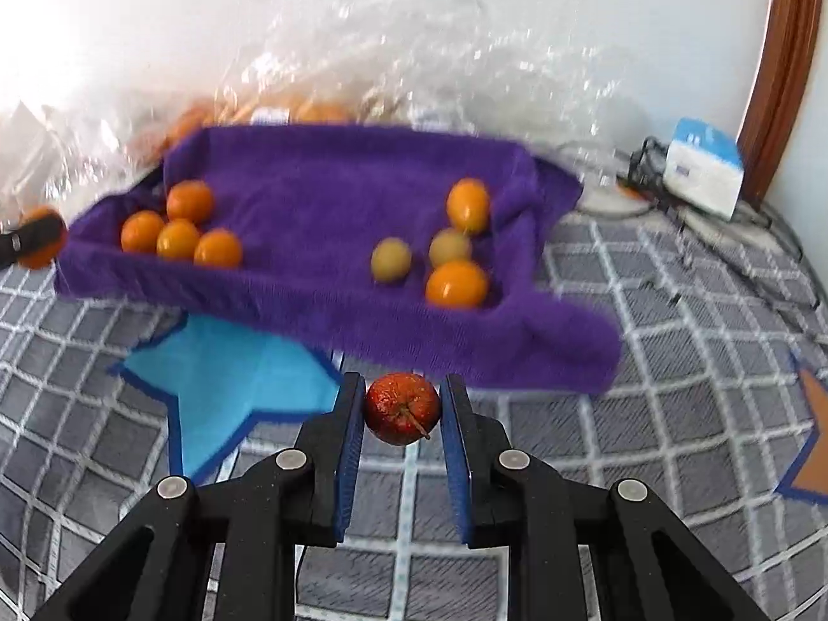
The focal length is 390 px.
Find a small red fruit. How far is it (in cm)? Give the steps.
Location: (401, 406)
Endpoints: (399, 445), (405, 372)
Size in pixels = sqrt((405 - 399)^2 + (445 - 372)^2) = 73 px
True size: about 2.1 cm
Distance = focal length * true size / size in pixels = 390 * 2.1 / 73 = 11.2 cm
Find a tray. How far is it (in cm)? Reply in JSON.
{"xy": [331, 171], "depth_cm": 33.4}
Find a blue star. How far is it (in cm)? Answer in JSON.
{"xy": [242, 381], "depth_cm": 19.3}
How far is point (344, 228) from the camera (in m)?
0.28
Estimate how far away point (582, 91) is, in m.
0.34
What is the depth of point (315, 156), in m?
0.35
